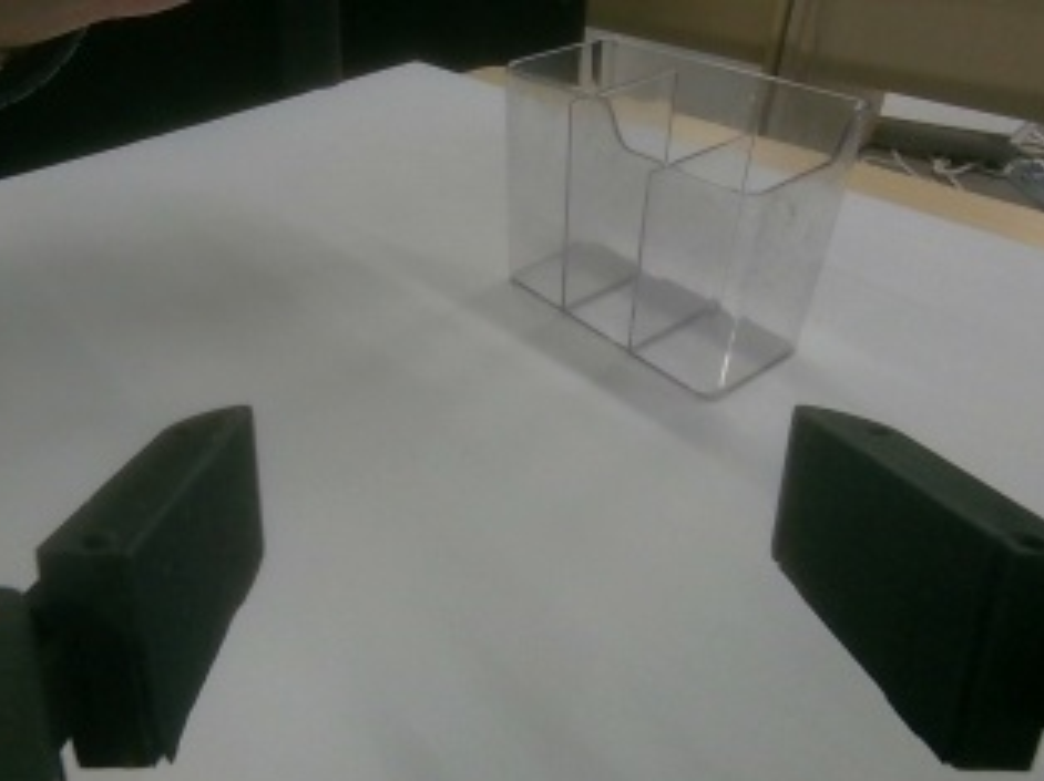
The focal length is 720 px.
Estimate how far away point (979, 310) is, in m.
0.32
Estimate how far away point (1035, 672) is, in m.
0.07
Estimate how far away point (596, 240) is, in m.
0.29
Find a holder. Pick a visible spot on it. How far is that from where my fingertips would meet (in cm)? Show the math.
Where the fingertips would meet: at (507, 453), depth ≈ 11.2 cm
Holder: at (679, 207), depth ≈ 25.0 cm
Forward = object depth - fingertip depth = 25.0 - 11.2 = 13.8 cm
Right of the fingertips ≈ 7.1 cm
Down from the fingertips ≈ -7.5 cm
Total distance = sqrt(forward^2 + right^2 + down^2) = sqrt(13.8^2 + 7.1^2 + (-7.5)^2) = 17.2 cm
